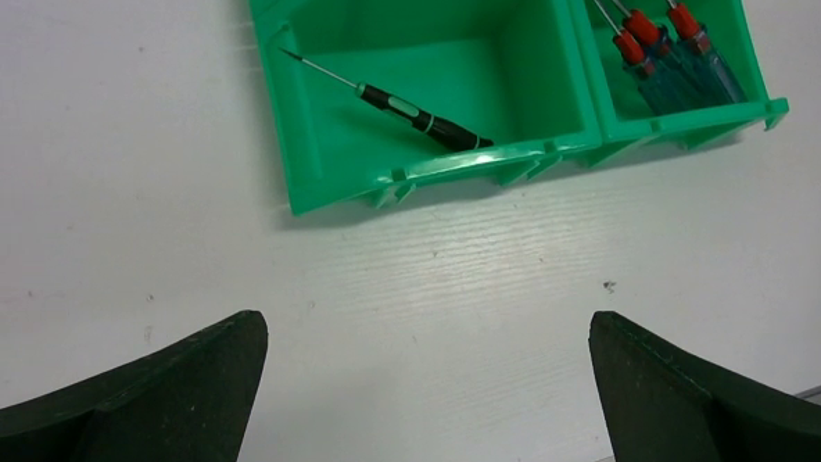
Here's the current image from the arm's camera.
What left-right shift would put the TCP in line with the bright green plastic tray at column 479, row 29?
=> Right 2.8 cm.
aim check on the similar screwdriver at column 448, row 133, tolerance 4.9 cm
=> No.
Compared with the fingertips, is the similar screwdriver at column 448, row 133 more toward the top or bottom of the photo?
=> Top.
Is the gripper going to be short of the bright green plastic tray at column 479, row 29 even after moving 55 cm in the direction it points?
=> No.
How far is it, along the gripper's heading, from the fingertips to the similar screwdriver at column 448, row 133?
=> 20.0 cm.
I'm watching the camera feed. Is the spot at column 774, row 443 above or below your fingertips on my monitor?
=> Below.
